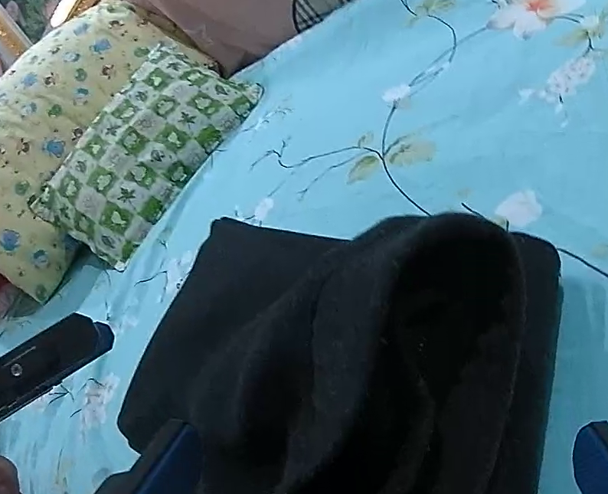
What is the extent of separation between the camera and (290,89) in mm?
642

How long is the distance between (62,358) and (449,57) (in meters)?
0.425

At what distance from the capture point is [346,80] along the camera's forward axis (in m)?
0.536

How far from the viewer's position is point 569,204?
216 mm

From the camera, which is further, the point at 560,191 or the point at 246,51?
the point at 246,51

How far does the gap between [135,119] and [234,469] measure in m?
0.627

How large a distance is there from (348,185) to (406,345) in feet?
0.873

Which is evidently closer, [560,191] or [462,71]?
[560,191]

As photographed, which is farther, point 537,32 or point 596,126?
point 537,32

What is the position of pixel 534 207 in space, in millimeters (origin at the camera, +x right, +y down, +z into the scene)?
(124, -24, 234)

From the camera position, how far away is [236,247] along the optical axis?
28.4cm

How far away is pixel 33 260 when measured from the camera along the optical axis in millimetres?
657

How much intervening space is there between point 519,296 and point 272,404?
0.282ft

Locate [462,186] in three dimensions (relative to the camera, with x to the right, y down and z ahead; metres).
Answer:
(0.101, -0.040, 0.291)

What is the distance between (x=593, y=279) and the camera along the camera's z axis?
0.569 feet

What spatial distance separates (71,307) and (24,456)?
23.9 cm

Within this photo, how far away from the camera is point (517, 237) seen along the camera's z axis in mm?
179

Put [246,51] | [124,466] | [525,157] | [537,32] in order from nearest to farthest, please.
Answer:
[525,157]
[124,466]
[537,32]
[246,51]

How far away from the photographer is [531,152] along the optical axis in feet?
0.881

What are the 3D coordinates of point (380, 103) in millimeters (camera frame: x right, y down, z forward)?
(72, -144, 448)

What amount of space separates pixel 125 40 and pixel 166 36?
7.7 cm

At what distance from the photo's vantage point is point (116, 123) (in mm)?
680

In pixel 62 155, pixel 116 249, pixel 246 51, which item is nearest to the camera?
pixel 116 249
